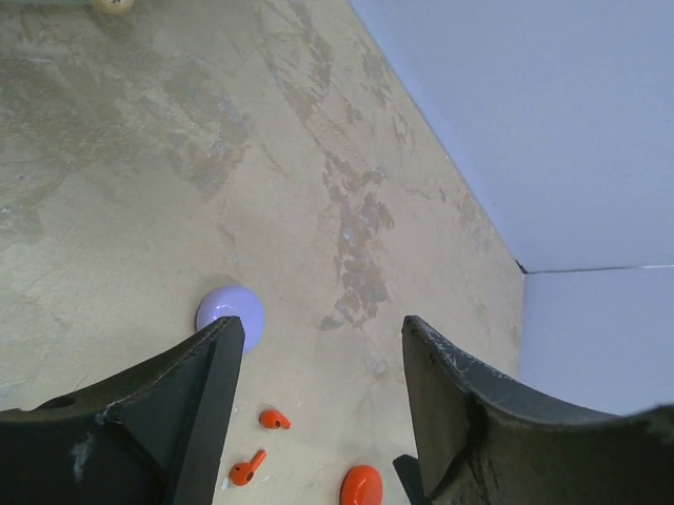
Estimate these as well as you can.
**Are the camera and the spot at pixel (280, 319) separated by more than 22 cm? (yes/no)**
Yes

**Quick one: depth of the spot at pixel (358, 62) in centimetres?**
45.3 cm

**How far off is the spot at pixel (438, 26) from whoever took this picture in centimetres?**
48.0 cm

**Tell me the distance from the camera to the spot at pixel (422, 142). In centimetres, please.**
56.0 cm

